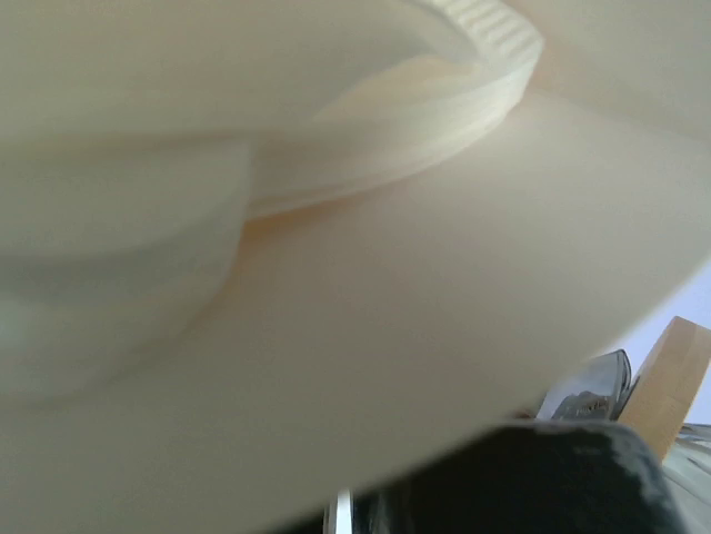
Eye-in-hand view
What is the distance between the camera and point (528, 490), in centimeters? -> 3.1 cm
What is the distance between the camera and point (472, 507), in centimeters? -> 3.0 cm
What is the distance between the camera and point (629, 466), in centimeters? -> 3.2 cm
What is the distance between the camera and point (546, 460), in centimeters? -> 3.2 cm
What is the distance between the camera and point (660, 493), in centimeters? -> 3.2 cm
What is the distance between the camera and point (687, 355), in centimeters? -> 14.8 cm
